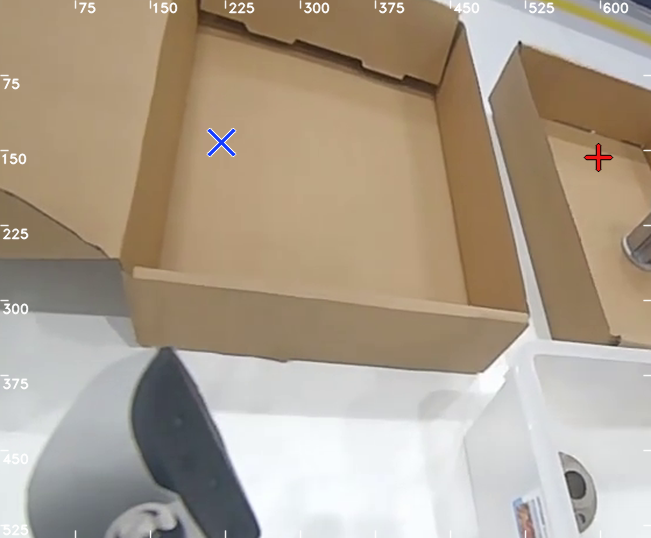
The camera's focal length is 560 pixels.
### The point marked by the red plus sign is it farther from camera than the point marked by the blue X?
Yes.

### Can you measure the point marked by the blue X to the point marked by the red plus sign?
37.8 cm.

